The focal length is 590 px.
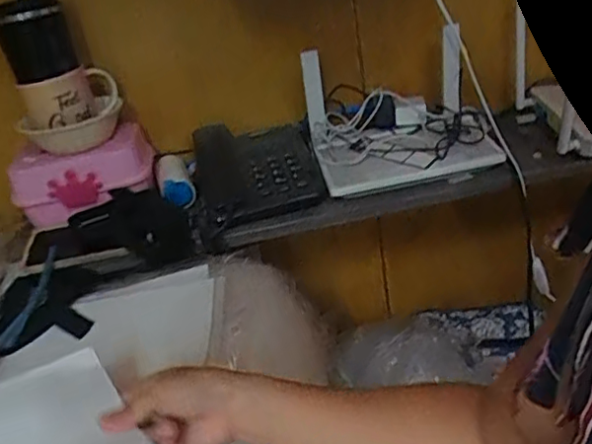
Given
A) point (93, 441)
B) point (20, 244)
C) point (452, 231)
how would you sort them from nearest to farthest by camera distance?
point (93, 441) → point (20, 244) → point (452, 231)

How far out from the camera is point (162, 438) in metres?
0.411

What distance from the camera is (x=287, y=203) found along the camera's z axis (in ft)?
2.448

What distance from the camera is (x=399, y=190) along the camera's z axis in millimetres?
745

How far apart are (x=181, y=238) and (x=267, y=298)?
7.51 inches

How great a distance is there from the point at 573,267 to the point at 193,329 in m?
0.514

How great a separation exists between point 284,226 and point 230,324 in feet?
0.590

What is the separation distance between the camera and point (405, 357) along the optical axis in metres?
0.790

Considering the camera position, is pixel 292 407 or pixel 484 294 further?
pixel 484 294

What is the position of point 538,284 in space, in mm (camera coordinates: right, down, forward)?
(330, 85, 811)

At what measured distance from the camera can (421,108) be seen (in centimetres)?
82.8

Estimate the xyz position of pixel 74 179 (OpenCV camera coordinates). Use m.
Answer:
(-0.278, -0.054, 0.746)

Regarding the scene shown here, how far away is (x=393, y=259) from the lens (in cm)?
99.4

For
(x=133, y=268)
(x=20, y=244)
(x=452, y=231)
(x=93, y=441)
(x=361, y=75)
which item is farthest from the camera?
(x=452, y=231)

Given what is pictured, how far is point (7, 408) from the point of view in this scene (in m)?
0.437

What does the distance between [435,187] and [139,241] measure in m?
0.373

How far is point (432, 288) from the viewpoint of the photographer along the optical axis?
1.036 meters

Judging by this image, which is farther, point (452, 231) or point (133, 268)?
point (452, 231)

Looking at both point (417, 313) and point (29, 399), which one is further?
point (417, 313)

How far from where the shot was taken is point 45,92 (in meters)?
0.720

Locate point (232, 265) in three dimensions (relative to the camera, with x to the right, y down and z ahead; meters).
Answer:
(-0.070, 0.048, 0.653)

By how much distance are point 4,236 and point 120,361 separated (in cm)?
32.0

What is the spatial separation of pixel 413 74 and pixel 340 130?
0.199 m
